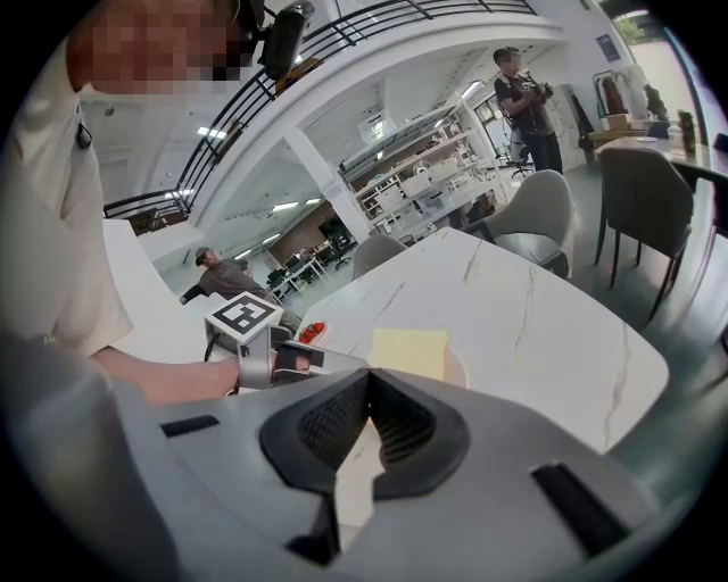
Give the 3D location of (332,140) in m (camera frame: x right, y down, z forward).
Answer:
(-0.653, -2.845, 2.725)

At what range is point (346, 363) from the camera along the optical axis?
0.179m

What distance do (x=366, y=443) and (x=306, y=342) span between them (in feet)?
1.205

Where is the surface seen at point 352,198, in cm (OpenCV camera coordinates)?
(-18.4, -114.0, 207.1)

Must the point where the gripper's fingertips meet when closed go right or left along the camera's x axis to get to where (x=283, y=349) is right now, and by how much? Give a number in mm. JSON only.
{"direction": "left", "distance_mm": 81}

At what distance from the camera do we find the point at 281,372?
0.493 feet

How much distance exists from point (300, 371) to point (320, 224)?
5.329m

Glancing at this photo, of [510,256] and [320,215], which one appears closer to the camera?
[510,256]

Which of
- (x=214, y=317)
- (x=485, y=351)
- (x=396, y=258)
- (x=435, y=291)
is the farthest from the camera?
(x=396, y=258)

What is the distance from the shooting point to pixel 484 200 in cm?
200.7

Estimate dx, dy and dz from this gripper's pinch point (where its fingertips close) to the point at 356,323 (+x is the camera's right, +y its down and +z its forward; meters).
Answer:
(-0.019, 0.043, 0.344)

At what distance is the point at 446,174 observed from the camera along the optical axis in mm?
1740

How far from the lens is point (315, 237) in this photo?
5098mm

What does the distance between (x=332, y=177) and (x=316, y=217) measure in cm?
320.8

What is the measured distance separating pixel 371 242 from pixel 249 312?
83.5 cm

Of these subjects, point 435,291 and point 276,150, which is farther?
point 276,150

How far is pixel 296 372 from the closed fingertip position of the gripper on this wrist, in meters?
0.086

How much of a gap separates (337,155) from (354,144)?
47.0 cm

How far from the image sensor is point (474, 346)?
8.48 inches

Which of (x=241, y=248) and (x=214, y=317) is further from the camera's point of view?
(x=241, y=248)

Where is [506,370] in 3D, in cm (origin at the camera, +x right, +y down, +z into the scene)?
(16.9, 10.0, 16.2)

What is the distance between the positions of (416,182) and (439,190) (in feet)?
1.146

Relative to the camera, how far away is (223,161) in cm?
171.0

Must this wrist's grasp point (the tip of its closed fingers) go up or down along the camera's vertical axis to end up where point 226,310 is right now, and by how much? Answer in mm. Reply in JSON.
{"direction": "up", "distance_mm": 27}

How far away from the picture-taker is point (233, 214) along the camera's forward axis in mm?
2960

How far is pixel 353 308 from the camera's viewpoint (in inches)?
20.88

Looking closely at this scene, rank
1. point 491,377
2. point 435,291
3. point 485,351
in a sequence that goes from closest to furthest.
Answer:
1. point 491,377
2. point 485,351
3. point 435,291
